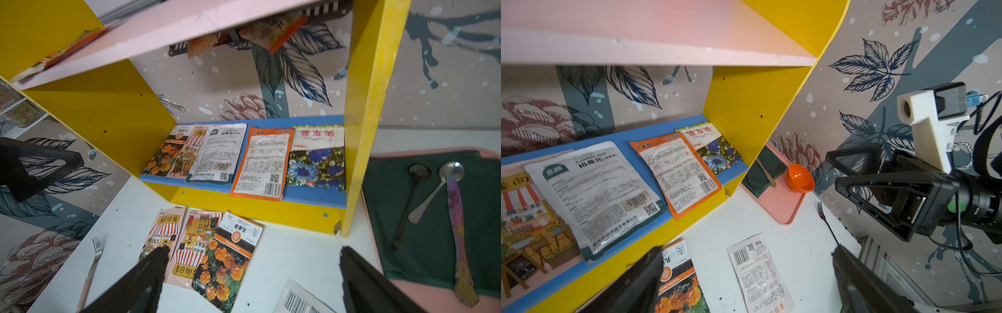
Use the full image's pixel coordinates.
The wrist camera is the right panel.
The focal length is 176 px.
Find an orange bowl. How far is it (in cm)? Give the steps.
Position in the image: (798, 178)
Edge pixels: (787, 175), (814, 182)
Apparent size = √((814 − 787)² + (182 − 175)²) = 28 px
True size ≈ 10.3 cm
Depth = focal length × true size ÷ apparent size = 176 × 10.3 ÷ 28 = 64.7 cm
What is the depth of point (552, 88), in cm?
38.4
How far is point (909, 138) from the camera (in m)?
0.532
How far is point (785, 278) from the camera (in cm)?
45.3
